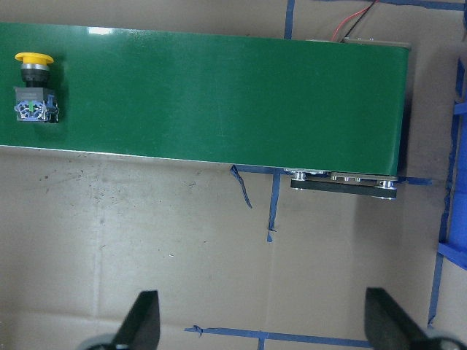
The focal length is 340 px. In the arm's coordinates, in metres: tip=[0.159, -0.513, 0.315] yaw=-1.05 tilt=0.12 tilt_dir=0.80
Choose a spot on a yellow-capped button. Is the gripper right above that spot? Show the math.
Yellow-capped button: pixel (26, 57)
Spot straight below the gripper: (251, 216)
Error right in the image ≈ -0.255 m
Error up in the image ≈ 0.197 m
Image right, in the arm's axes = (cos(yaw), sin(yaw)) = (cos(-1.05), sin(-1.05)) = (0.498, -0.867)
Image up, in the arm's axes = (-sin(yaw), cos(yaw)) = (0.867, 0.498)
Move = error right · image right + error up · image up = -0.255 · (0.498, -0.867) + 0.197 · (0.867, 0.498) = (0.044, 0.319) m
Target = tip + move = (0.159, -0.513) + (0.044, 0.319) = (0.203, -0.194) m
Distance to move = √(0.044² + 0.319²) = 0.322 m
Lined up (within 0.02 m)? 0.322 ≥ 0.02, so no
